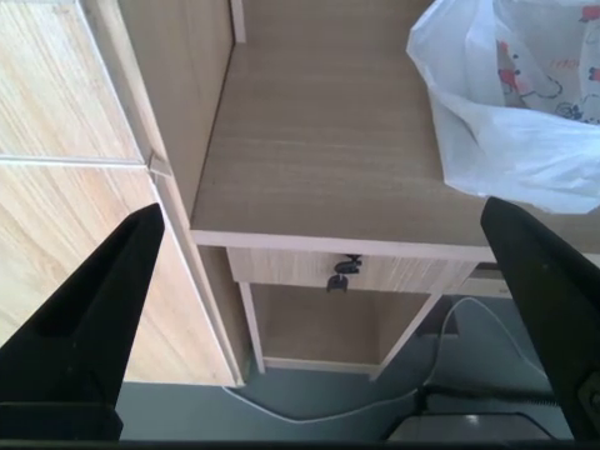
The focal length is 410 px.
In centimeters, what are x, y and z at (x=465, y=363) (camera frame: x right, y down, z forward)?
(39.5, 33.2, 101.7)

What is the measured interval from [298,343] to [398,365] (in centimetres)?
26.5

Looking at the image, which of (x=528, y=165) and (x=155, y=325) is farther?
(x=155, y=325)

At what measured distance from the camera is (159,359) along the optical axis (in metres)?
0.744

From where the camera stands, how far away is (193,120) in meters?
0.402

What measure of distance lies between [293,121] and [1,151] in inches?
11.56

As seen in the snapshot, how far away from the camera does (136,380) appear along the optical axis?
88.7 cm

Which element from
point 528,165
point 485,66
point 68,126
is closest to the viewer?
point 68,126

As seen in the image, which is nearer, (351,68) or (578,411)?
(578,411)

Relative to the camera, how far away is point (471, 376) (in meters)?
0.999

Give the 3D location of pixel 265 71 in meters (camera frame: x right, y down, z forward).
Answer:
(-0.045, -0.197, 0.546)

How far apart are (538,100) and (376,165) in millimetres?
230

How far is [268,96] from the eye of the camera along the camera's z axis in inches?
20.39

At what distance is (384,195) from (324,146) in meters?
0.090

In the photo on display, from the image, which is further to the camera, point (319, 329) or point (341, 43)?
point (319, 329)

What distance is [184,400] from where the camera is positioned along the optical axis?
37.09 inches

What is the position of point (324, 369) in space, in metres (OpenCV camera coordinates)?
(0.054, 0.335, 0.965)

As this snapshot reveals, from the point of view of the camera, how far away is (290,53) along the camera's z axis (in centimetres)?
57.1

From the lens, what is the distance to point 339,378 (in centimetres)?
98.5

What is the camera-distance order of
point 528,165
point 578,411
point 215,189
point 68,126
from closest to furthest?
point 578,411, point 68,126, point 528,165, point 215,189

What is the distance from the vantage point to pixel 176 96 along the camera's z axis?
13.64 inches

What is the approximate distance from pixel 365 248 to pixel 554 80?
1.143 ft

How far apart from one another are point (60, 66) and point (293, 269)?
0.312 meters
